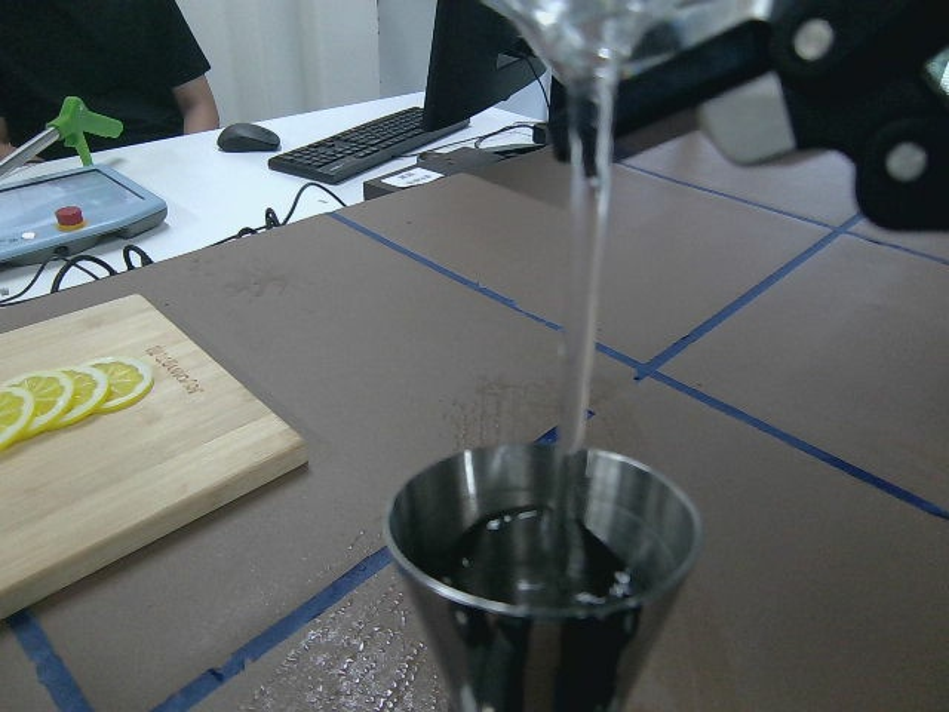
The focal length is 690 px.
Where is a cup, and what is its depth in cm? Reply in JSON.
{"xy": [541, 619], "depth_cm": 8.9}
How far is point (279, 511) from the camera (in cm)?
38.0
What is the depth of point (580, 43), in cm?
9.3
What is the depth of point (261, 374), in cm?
48.6
